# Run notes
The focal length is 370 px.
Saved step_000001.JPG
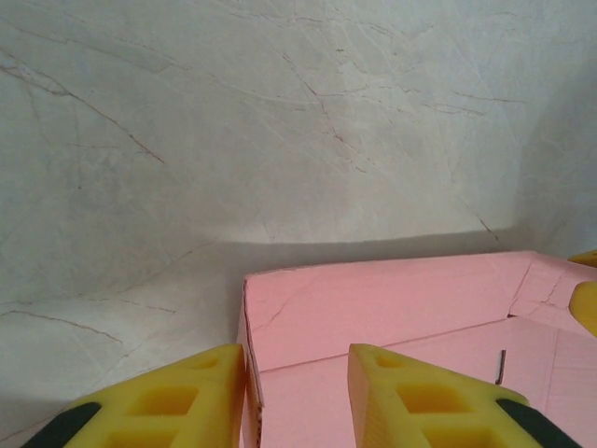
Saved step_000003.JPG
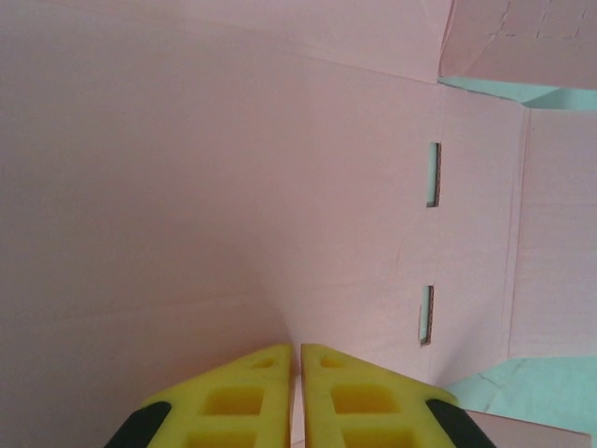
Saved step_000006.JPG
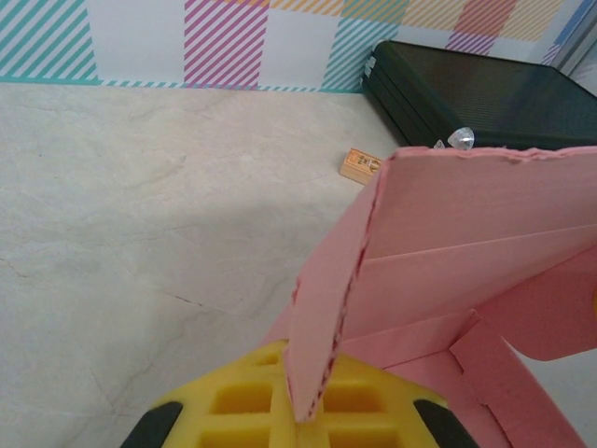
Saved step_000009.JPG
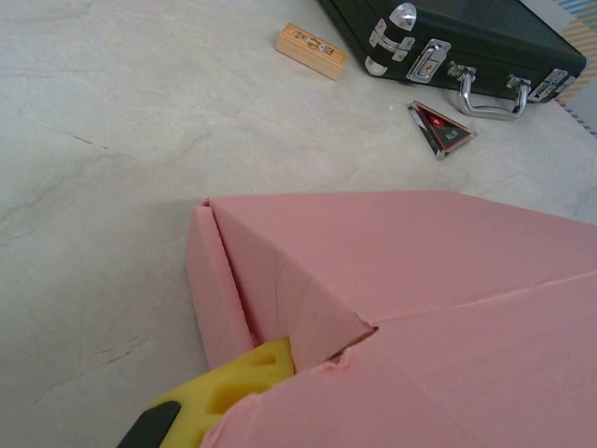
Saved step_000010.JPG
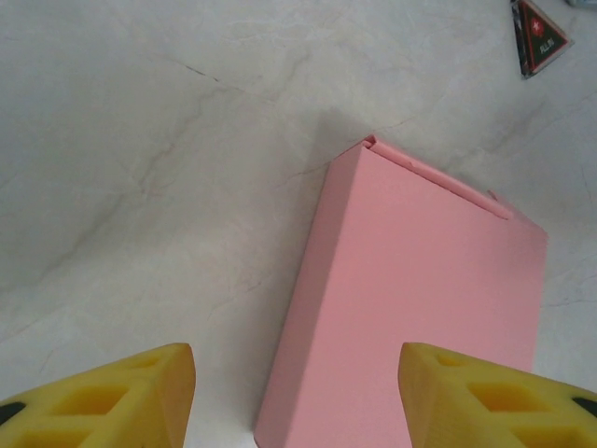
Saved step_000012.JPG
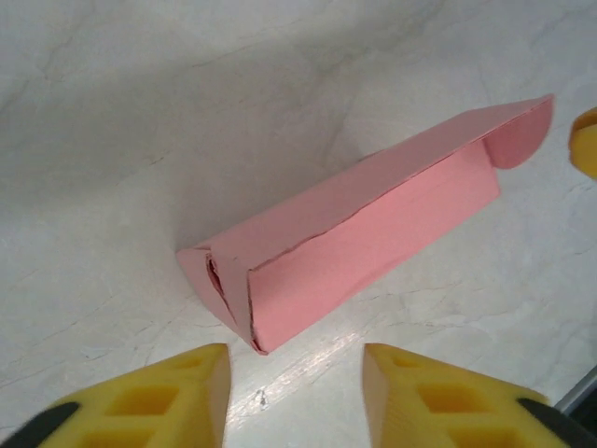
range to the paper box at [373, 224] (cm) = 15
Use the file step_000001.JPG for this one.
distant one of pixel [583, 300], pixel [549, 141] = pixel [549, 141]
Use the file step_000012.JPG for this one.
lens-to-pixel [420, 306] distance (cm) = 29
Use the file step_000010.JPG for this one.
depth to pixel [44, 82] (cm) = 16
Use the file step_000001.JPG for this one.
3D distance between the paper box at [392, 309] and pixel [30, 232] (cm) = 13
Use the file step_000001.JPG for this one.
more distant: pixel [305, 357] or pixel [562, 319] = pixel [562, 319]
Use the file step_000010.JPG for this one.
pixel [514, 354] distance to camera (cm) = 20
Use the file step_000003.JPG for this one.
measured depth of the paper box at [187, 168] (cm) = 8
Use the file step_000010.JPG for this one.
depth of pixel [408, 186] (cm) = 18
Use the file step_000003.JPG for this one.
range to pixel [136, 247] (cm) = 7
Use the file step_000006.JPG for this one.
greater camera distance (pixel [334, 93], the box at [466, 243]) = pixel [334, 93]
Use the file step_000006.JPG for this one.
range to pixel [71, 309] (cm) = 20
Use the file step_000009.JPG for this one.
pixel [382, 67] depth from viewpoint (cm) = 33
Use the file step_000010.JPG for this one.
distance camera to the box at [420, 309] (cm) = 18
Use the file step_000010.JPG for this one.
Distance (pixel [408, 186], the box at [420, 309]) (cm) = 6
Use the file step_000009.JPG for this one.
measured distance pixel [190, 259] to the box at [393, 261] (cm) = 9
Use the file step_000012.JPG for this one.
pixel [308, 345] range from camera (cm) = 25
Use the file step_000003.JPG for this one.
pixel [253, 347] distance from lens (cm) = 9
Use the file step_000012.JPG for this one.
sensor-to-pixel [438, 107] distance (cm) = 31
